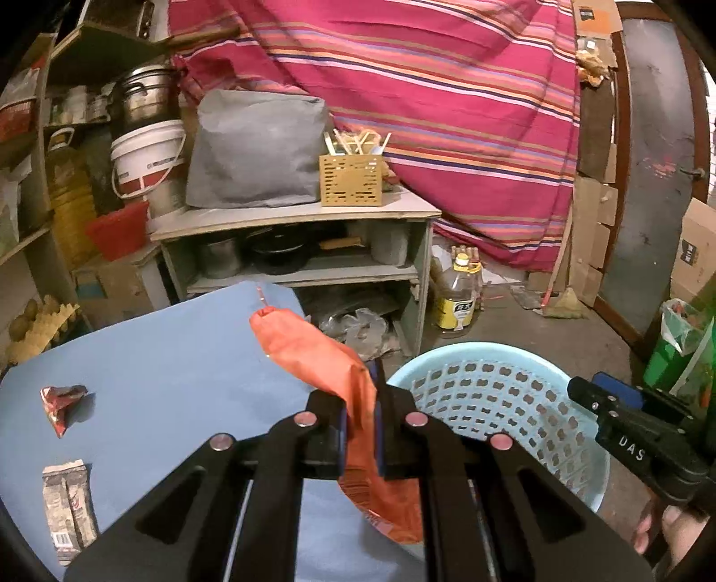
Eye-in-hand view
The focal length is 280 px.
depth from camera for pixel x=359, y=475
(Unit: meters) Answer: 0.092 meters
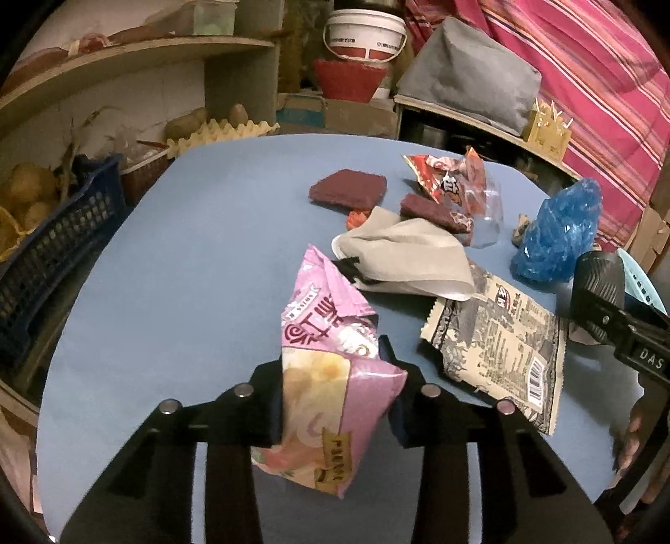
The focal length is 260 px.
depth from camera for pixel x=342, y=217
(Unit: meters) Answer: 0.234 meters
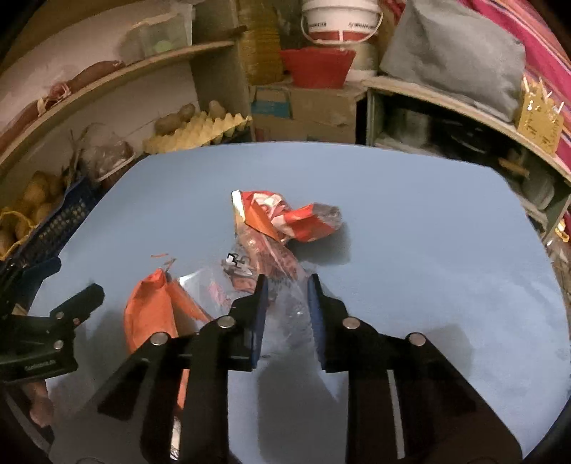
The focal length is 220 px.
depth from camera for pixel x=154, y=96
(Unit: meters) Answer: 0.560 meters
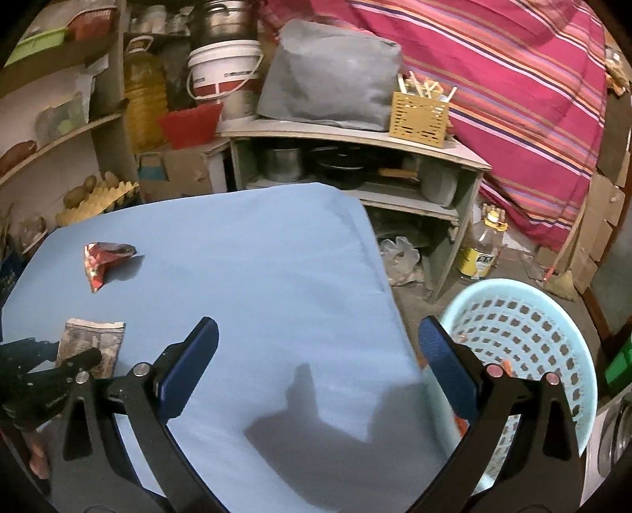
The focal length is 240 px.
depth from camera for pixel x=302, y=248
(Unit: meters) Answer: 0.295 meters
